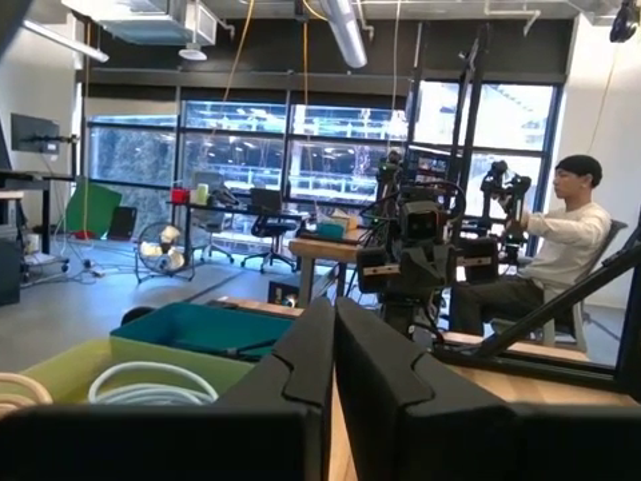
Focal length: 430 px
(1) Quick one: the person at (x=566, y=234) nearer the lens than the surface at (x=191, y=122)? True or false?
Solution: true
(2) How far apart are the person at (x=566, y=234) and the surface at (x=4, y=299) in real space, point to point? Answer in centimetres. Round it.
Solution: 382 cm
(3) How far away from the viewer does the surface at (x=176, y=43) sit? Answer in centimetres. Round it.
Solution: 532 cm
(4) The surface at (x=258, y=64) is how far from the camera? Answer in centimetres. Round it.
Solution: 531 cm
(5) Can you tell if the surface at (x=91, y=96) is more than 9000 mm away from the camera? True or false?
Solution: false
